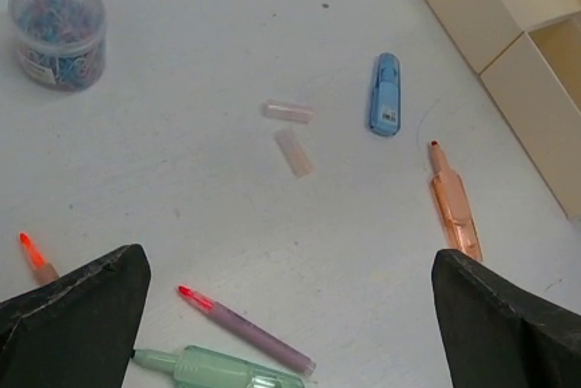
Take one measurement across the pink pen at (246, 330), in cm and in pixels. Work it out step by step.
Real size ≈ 10.5 cm
Opposite edges: (178, 288), (312, 371)
Size in the image = sqrt((312 - 178)^2 + (371 - 288)^2) = 158 px
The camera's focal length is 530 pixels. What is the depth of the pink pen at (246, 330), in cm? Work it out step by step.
Distance = focal length * real size / size in the image = 530 * 10.5 / 158 = 35.2 cm
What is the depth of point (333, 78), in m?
0.462
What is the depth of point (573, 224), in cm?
49.1
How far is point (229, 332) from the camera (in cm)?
35.0
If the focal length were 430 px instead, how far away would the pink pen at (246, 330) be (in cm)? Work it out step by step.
Distance = focal length * real size / size in the image = 430 * 10.5 / 158 = 28.6 cm
